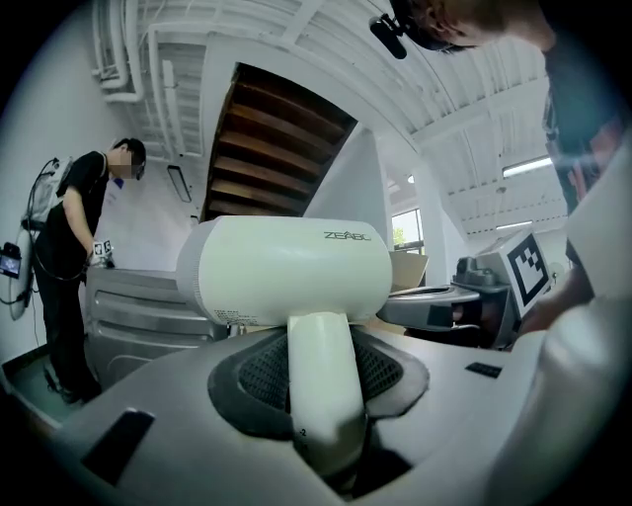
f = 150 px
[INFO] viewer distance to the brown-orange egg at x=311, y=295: Not in view
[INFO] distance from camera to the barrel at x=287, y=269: 3 inches
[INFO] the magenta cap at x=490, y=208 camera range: Magenta cap not found
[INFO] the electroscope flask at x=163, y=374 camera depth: No electroscope flask in view
